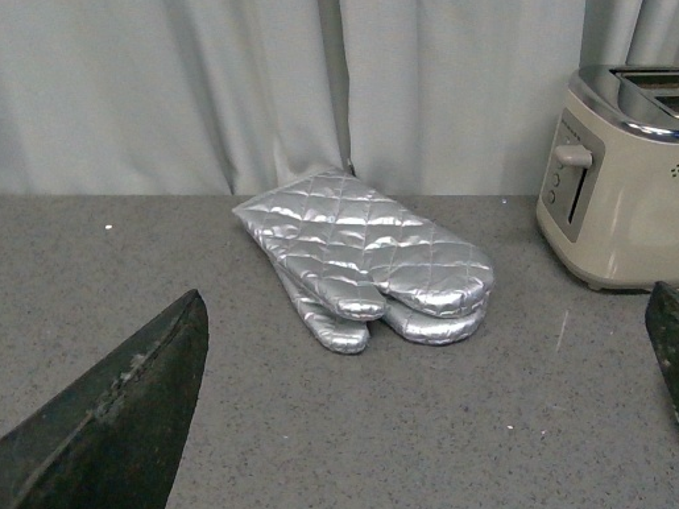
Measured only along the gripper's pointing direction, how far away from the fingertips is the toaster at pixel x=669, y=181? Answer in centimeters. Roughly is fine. 32
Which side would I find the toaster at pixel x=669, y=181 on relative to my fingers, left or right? right
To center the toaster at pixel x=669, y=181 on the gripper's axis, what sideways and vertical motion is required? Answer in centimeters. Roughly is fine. right: 24, then down: 14
